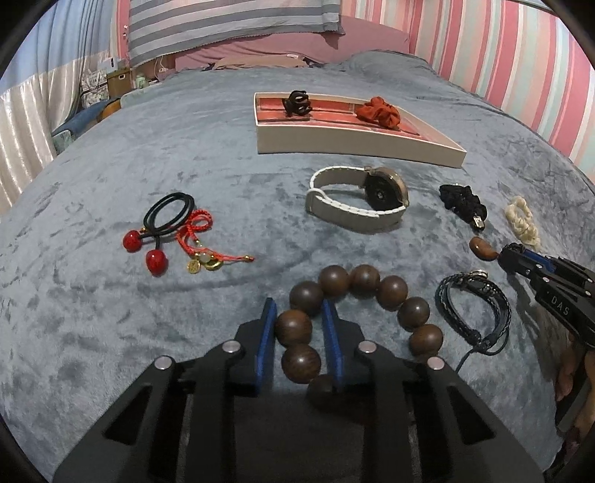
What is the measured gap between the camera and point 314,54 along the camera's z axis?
1361 mm

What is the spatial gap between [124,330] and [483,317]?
9.82 inches

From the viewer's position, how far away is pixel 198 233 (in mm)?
160

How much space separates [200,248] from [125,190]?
14.5cm

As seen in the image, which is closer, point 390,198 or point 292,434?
point 292,434

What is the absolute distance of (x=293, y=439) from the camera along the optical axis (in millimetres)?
76

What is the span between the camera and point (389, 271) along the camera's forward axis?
0.149 m

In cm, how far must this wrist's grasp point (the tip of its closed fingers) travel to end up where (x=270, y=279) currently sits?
2.3

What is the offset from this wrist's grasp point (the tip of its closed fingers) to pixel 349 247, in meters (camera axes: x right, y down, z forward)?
(0.036, -0.032, 0.029)

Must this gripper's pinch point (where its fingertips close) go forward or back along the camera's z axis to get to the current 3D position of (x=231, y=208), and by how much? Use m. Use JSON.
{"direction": "forward", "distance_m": 0.049}

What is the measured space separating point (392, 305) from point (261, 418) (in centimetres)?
9.6

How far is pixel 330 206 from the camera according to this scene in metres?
0.162

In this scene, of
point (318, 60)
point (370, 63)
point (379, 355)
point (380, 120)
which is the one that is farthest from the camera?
point (318, 60)

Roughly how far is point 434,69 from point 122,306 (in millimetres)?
2128

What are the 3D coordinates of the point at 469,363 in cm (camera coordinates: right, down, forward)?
(10.8, 7.6, 10.0)

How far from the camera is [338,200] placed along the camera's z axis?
19.5cm

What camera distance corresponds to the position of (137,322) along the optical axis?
0.109m

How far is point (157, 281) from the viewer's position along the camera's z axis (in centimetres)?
13.0

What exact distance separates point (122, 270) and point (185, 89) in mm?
844

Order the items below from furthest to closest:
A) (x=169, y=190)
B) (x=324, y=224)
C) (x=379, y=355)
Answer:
(x=169, y=190) > (x=324, y=224) > (x=379, y=355)

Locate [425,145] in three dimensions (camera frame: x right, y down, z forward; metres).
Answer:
(0.179, -0.138, 0.265)

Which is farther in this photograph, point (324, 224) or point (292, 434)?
point (324, 224)

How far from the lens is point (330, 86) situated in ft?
2.273

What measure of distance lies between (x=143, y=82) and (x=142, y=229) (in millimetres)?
2154

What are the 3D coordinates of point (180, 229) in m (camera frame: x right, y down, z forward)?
(-0.087, -0.010, 0.154)

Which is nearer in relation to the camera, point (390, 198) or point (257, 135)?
point (390, 198)

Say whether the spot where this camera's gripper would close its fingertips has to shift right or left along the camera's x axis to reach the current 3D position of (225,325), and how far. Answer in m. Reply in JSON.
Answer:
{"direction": "left", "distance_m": 0.040}
